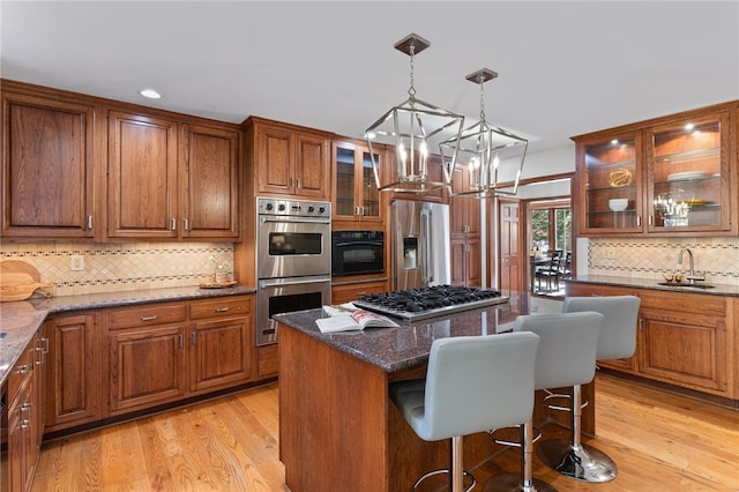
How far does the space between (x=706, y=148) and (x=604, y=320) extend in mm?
2400

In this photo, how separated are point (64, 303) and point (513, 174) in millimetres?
4944

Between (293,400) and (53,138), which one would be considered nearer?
(293,400)

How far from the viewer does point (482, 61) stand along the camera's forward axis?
229cm

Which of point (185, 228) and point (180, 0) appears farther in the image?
point (185, 228)

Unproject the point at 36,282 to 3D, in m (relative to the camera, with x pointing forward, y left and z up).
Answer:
(2.74, 2.45, -0.27)

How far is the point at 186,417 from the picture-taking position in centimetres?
285

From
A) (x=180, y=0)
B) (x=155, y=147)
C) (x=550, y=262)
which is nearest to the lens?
(x=180, y=0)

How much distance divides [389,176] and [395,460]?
311 centimetres

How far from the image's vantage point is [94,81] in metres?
2.53

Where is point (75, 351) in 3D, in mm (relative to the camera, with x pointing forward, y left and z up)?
(2527, 1995, -717)

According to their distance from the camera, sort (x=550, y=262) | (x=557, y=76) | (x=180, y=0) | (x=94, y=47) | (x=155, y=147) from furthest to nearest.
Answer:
1. (x=550, y=262)
2. (x=155, y=147)
3. (x=557, y=76)
4. (x=94, y=47)
5. (x=180, y=0)

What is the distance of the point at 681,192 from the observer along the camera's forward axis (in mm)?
3453

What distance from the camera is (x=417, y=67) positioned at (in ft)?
7.68

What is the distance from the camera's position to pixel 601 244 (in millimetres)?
4199

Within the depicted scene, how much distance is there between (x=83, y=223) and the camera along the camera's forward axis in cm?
278

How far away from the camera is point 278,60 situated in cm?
226

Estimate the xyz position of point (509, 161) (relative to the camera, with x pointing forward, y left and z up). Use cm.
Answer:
(515, -194, 117)

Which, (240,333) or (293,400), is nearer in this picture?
(293,400)

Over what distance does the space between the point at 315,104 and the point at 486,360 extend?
7.94 ft

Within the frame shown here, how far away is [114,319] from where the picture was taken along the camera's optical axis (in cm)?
267

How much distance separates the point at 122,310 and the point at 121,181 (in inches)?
39.5

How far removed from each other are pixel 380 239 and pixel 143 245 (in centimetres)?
227
